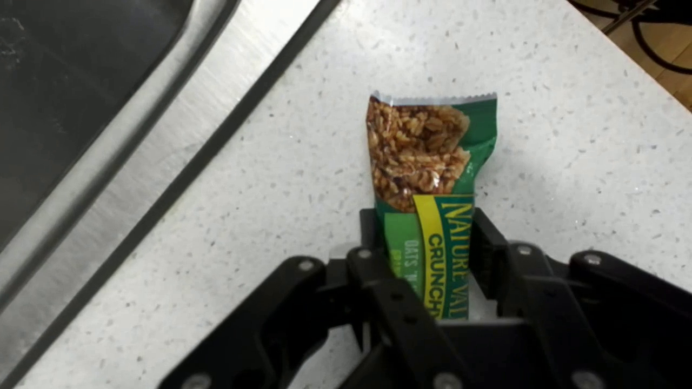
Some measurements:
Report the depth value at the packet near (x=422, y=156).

15.8 cm.

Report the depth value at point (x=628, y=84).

17.0 cm.

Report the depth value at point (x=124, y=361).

19.4 cm.

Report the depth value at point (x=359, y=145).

18.0 cm.

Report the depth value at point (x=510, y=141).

17.5 cm.

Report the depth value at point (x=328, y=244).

18.4 cm.

